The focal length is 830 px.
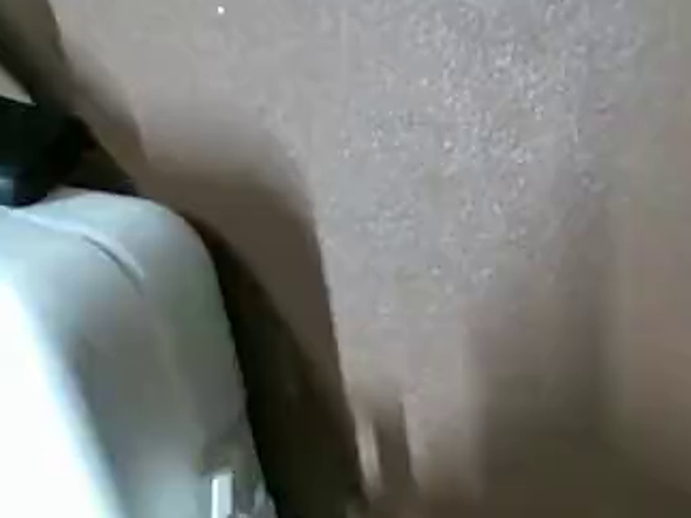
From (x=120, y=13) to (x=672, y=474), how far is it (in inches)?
4.27

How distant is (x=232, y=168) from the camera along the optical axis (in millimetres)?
135

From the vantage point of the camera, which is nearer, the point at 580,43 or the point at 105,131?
the point at 580,43

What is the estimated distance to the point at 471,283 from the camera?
0.114 metres

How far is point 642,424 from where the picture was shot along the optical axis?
0.107 m

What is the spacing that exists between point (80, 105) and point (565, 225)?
9.7 centimetres

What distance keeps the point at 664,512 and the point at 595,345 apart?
0.026 metres

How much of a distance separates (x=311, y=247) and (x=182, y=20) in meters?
0.040

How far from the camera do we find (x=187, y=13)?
0.126m

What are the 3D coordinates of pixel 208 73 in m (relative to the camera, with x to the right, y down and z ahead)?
(-0.021, -0.029, 0.128)

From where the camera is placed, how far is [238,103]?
0.128 m

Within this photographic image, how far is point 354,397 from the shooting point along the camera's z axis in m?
0.142

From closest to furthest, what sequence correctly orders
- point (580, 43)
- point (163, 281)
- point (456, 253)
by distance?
point (580, 43)
point (456, 253)
point (163, 281)

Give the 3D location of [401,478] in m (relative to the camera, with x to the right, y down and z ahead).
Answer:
(0.010, 0.038, 0.144)

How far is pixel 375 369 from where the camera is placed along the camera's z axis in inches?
5.32

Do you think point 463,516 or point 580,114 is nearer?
point 580,114

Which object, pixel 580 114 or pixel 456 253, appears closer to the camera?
pixel 580 114

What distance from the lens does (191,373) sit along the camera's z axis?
14.3cm

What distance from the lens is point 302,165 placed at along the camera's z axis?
0.125 m

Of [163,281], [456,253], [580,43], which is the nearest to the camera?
[580,43]

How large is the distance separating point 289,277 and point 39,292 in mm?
39

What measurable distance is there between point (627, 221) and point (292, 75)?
0.167 feet

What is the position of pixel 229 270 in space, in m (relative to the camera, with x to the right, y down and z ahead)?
(-0.021, 0.002, 0.148)
